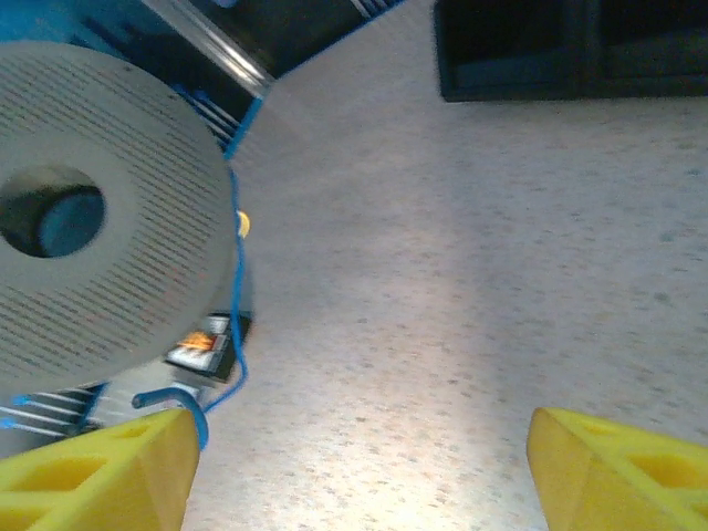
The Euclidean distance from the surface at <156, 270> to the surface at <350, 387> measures 5.8 inches.
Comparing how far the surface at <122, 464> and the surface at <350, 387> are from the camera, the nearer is the surface at <122, 464>.
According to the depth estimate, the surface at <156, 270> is 9.5 inches from the camera.
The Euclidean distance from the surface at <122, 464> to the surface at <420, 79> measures 17.6 inches.
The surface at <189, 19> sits 31.4 inches from the camera.
